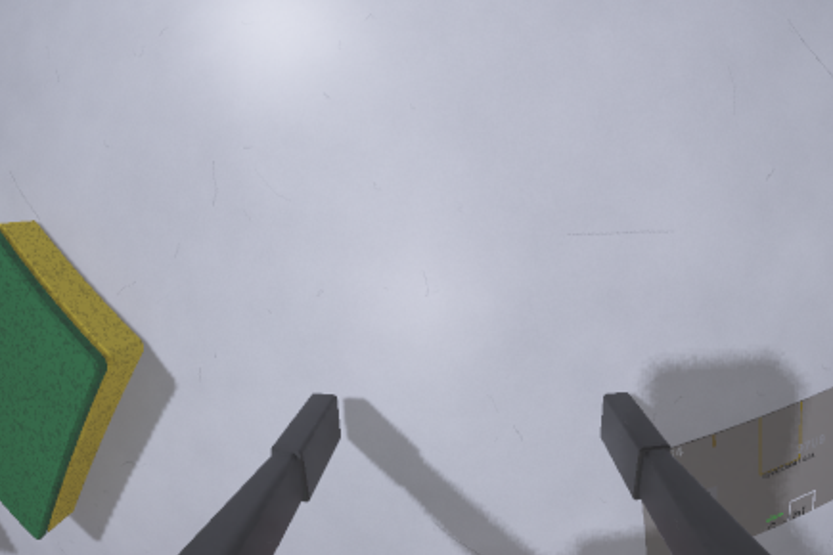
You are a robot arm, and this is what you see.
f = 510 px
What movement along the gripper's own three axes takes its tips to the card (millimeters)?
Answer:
104 millimetres to the right, 33 millimetres down and 11 millimetres forward
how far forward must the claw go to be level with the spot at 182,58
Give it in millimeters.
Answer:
13 millimetres
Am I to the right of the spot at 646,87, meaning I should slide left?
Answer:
no
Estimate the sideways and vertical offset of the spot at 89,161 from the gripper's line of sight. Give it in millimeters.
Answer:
129 millimetres to the left and 74 millimetres up
